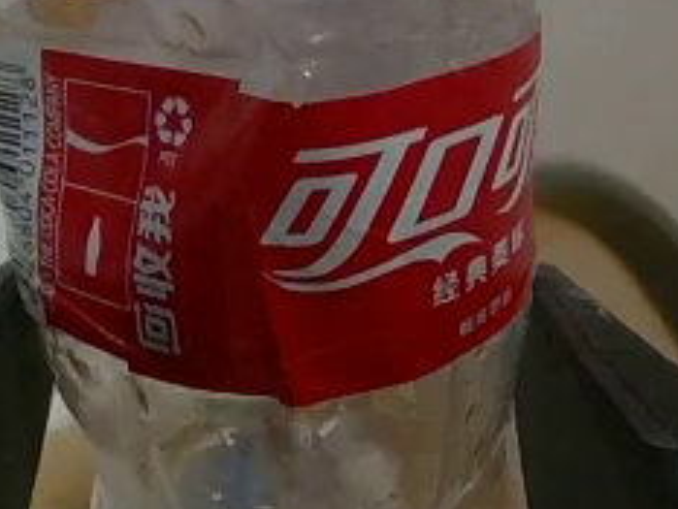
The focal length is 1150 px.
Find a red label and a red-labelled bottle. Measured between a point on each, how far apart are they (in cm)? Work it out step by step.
Red label: pixel (237, 242), depth ~ 10.2 cm
Red-labelled bottle: pixel (251, 18), depth ~ 10.0 cm
Gap across the image ~ 2.0 cm
Depth gap = 10.2 - 10.0 = 0.2 cm
Straight-line distance = sqrt(gap across the image**2 + depth gap**2) = sqrt(2.0**2 + 0.2**2) = 2.0 cm
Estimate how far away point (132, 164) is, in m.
0.10
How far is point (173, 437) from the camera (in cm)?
11.6
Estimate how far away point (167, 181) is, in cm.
10.3
